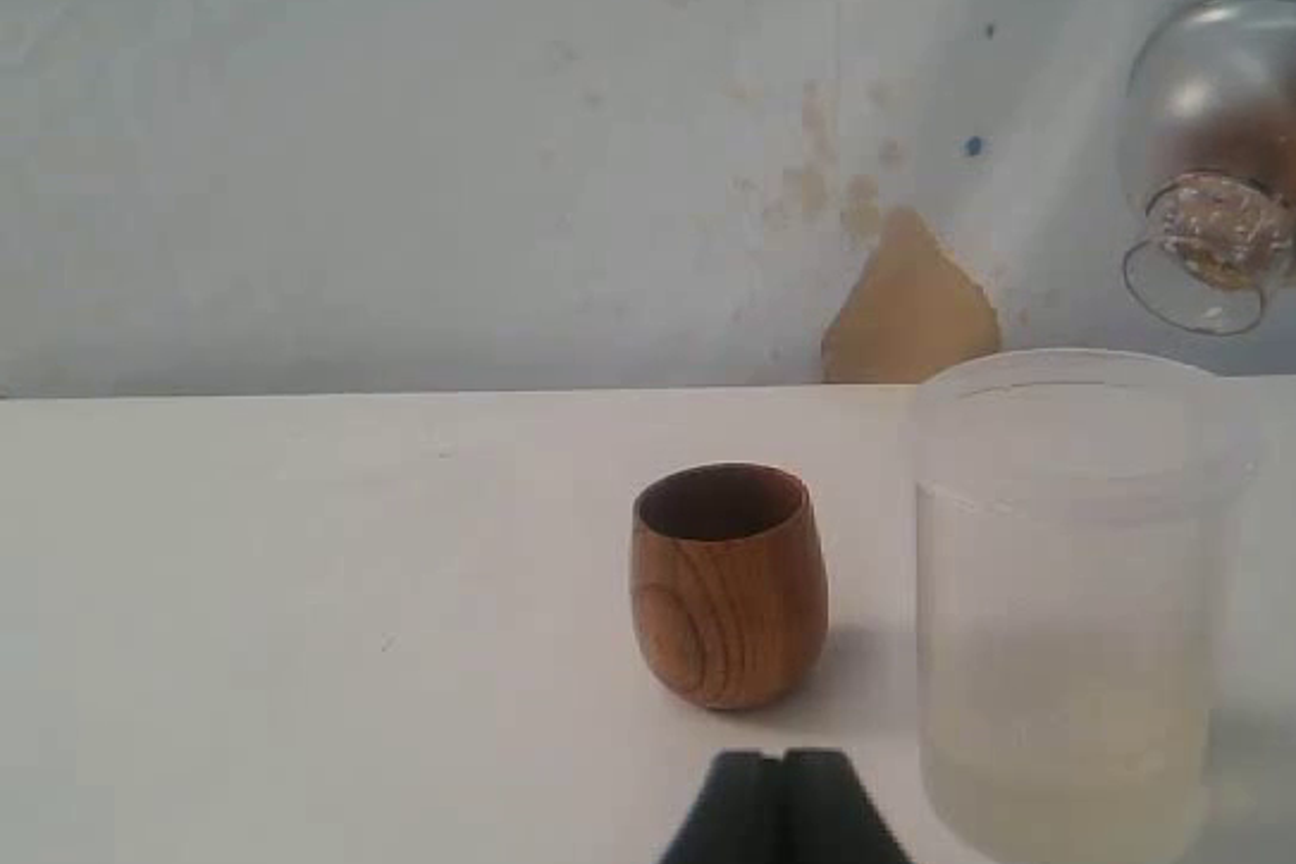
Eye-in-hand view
Is the claim 'the brown wooden cup at (729, 583) is nearer the camera than the hanging dome cap at (1278, 115)' false?
Yes
Consider two statements: the frosted cup at (1075, 616) is to the right of the brown wooden cup at (729, 583), and the frosted cup at (1075, 616) is to the left of the brown wooden cup at (729, 583). Which statement fails, the second claim or the first claim?
The second claim
If the brown wooden cup at (729, 583) and the frosted cup at (1075, 616) got mixed up and traded places, where would the frosted cup at (1075, 616) sit relative to the brown wooden cup at (729, 583) afterward, left or right?
Left
If the gripper always grabs whichever remaining object is closest to the camera, would it grab the hanging dome cap at (1278, 115) earlier than the brown wooden cup at (729, 583)?
Yes
